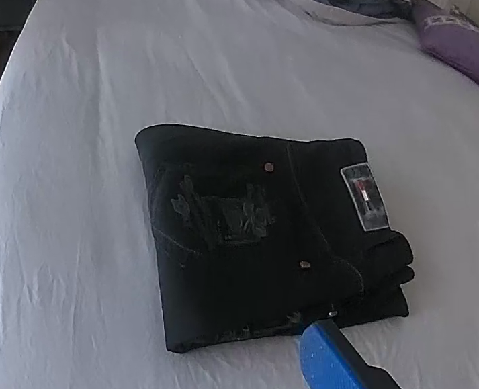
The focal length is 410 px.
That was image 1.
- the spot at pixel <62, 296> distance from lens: 11 inches
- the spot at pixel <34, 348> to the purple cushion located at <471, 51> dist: 44 inches
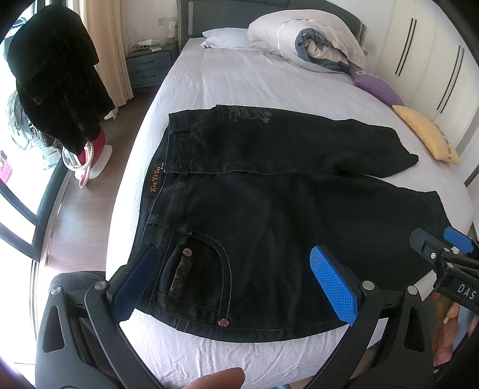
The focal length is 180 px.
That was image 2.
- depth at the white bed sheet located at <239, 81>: 26 inches
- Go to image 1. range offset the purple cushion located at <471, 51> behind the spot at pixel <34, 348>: 27 inches
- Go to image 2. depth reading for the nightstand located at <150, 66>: 50 inches
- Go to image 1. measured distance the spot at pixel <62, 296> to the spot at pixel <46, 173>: 5 inches
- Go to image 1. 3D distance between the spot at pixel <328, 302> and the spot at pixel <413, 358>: 4 inches
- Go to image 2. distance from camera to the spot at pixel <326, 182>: 15 inches
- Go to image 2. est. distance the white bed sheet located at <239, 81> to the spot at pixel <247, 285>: 29 inches
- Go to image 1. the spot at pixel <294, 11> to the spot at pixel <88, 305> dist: 32 inches
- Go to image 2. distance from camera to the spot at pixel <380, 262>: 11 inches
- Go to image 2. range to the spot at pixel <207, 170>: 14 inches
